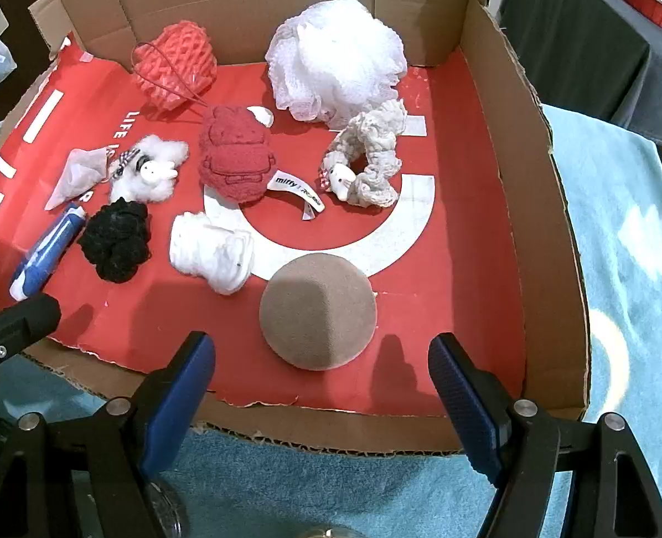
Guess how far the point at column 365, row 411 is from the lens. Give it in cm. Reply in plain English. The z-distance from the camera to the point at column 365, row 411 is 13.8 centimetres.
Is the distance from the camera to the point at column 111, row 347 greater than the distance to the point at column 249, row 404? Yep.
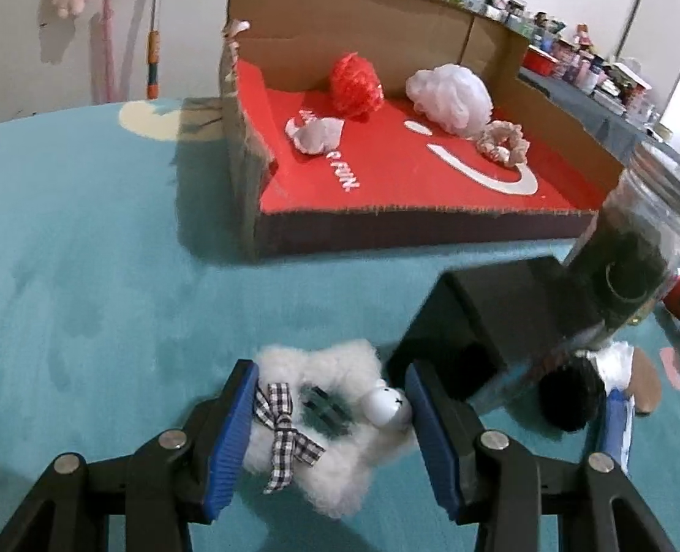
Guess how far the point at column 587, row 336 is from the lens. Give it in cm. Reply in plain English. The z-distance from the camera to the point at column 587, row 336 is 12.5 centimetres.
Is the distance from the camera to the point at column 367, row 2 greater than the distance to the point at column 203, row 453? Yep.
